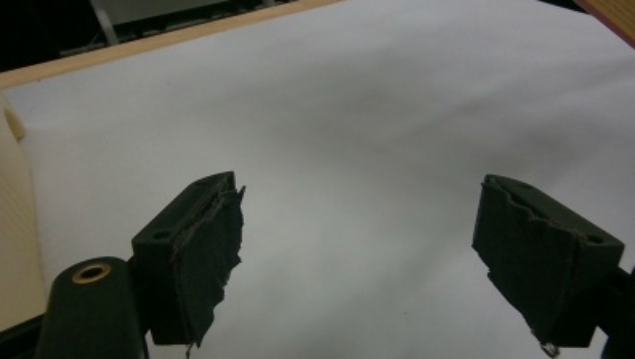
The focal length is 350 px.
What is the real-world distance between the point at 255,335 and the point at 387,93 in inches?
9.30

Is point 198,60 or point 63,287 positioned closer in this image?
point 63,287

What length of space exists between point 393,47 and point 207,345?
1.145ft

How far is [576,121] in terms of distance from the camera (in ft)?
0.923

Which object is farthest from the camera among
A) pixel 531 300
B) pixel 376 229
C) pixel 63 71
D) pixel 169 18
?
pixel 169 18

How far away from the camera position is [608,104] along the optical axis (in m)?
0.296

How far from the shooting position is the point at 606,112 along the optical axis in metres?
0.289

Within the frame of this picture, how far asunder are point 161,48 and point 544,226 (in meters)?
0.433

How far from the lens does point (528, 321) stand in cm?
7.5

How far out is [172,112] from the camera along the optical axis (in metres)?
0.307

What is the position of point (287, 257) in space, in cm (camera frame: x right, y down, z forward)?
(-1.7, 4.4, 19.7)

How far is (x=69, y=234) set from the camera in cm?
21.3

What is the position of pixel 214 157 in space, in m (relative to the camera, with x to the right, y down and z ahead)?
(-0.077, -0.016, 0.261)

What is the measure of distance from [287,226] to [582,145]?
0.232 m

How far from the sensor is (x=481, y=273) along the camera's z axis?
185 millimetres

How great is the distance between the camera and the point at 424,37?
0.407m

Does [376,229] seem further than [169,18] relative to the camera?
No
